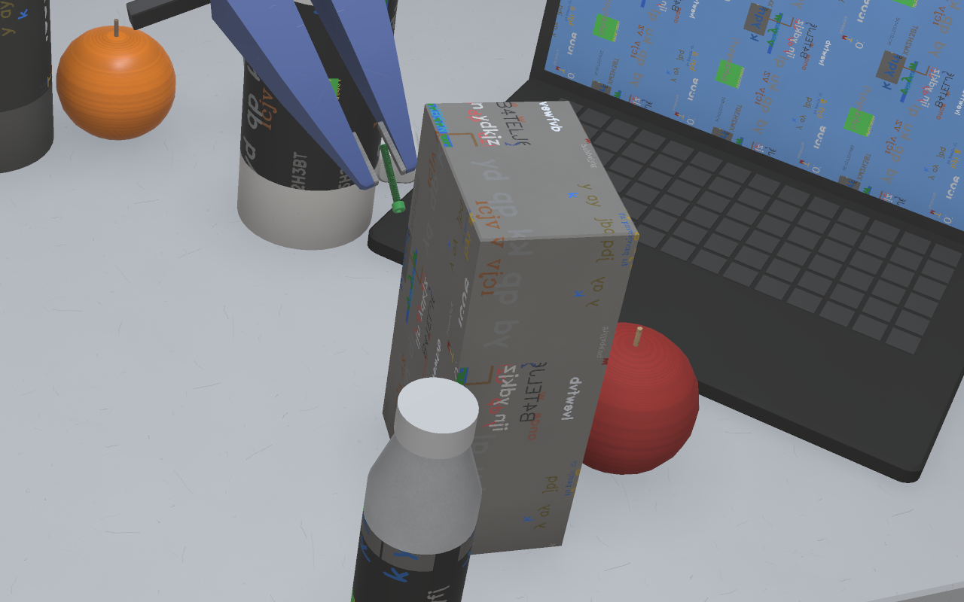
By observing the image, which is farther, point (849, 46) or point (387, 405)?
point (849, 46)

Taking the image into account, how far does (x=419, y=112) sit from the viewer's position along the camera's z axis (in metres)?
0.999

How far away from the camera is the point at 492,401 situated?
25.91 inches

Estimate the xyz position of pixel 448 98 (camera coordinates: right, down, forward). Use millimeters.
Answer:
(-21, -129, 1017)

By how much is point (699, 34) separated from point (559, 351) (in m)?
0.377

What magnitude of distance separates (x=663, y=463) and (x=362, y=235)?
23.3cm

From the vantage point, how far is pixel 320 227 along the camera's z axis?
2.844ft

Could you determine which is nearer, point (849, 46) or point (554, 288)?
point (554, 288)

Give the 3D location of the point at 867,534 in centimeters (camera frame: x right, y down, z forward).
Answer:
(18.4, 11.2, 76.4)

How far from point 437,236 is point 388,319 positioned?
0.184 metres

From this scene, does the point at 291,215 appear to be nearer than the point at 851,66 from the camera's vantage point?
Yes

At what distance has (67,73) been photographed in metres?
0.895

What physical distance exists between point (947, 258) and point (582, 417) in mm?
349

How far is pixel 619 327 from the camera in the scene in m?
0.755

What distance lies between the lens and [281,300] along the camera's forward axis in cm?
83.9

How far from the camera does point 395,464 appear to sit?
59.2 centimetres

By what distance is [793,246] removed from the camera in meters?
0.920
